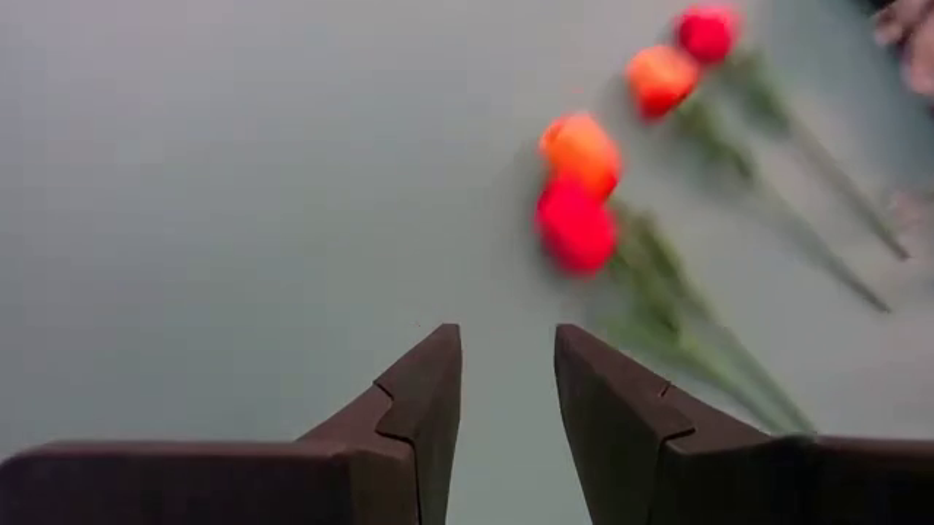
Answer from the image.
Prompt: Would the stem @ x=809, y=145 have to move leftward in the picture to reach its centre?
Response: yes

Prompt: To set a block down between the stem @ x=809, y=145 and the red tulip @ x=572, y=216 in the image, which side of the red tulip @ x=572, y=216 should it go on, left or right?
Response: right

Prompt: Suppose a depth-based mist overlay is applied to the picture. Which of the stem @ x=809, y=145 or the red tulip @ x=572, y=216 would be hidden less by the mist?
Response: the red tulip

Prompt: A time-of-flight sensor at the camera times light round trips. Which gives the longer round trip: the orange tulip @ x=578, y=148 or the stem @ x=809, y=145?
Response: the stem

